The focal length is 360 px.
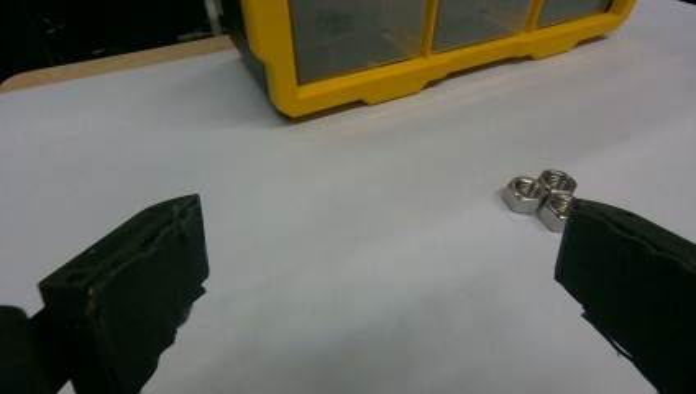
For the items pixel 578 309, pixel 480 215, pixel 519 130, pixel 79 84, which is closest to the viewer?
pixel 578 309

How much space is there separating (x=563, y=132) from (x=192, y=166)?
0.900 ft

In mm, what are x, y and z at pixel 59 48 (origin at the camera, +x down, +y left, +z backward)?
(-579, 1118, -1372)

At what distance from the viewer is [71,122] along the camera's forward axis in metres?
0.279

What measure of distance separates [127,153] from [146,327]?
0.756ft

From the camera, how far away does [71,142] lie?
262 mm

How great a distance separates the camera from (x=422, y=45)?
29.8 cm

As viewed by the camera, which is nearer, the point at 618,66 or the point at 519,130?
the point at 519,130

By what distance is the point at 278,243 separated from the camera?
198 mm

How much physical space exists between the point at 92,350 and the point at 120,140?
10.05 inches

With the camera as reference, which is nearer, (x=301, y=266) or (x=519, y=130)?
(x=301, y=266)

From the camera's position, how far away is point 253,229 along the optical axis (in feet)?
0.674

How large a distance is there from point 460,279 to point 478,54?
23.0cm

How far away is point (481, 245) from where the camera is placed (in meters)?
0.197

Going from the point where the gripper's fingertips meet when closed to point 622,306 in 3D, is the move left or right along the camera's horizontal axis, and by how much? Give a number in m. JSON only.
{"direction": "right", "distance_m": 0.047}

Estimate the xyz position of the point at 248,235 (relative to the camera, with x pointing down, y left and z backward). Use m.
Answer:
(0.022, 0.056, -0.202)

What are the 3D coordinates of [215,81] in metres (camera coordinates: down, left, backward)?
(-0.106, 0.121, -0.325)

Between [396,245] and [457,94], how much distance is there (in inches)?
6.92

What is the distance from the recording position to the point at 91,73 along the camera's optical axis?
1.152 ft

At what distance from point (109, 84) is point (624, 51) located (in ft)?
1.678

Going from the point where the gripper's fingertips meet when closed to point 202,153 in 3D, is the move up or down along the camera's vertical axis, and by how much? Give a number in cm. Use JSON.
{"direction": "up", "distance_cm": 3.9}

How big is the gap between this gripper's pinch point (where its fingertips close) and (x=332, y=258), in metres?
0.084

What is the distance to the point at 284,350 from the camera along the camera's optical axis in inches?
6.21

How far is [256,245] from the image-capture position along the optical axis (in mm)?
197

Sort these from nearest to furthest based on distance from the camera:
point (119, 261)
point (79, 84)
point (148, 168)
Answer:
point (119, 261) → point (148, 168) → point (79, 84)

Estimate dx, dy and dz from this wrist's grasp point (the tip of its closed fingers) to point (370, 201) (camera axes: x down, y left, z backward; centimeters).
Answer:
(-0.5, -0.4, -10.8)

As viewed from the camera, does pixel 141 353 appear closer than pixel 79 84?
Yes
